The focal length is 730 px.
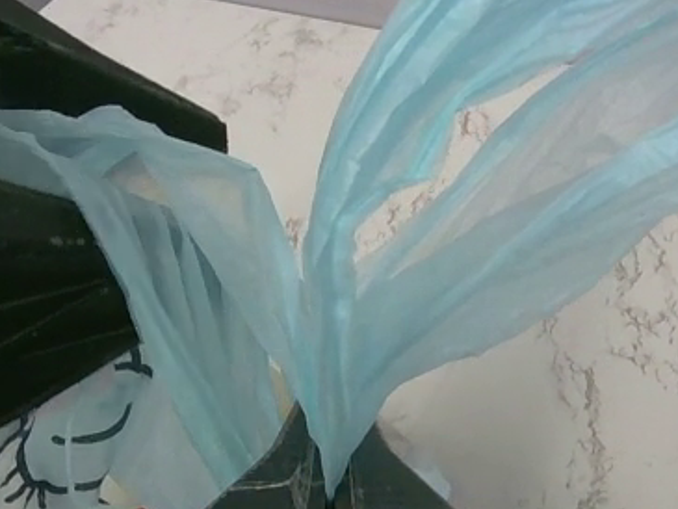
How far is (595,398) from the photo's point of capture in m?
0.403

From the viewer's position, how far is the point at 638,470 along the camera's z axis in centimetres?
37.3

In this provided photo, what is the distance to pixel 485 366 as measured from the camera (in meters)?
0.428

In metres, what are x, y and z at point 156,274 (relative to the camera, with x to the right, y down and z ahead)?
(-0.038, 0.004, 0.152)

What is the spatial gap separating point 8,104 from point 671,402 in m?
0.359

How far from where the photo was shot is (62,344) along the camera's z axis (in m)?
0.163

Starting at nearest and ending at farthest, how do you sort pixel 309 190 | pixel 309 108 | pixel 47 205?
pixel 47 205 < pixel 309 190 < pixel 309 108

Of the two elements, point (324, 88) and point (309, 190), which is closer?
point (309, 190)

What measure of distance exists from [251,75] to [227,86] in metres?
0.024

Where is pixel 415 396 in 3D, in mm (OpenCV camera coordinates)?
(45, 84, 425)

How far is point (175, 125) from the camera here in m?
0.196

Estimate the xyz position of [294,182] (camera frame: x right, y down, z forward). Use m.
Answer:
(-0.034, -0.054, 0.557)

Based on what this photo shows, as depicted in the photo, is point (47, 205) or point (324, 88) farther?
point (324, 88)

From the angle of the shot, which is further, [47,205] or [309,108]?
[309,108]

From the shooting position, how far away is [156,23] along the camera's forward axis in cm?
73.8

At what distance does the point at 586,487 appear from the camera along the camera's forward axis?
372 mm

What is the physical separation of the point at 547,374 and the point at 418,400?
76mm

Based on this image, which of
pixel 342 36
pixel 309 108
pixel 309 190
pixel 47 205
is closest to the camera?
pixel 47 205

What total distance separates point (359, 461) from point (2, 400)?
0.097m

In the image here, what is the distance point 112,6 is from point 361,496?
2.569ft

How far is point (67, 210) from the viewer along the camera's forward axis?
0.480ft

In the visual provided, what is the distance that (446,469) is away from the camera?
1.288ft

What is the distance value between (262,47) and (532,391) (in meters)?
0.416
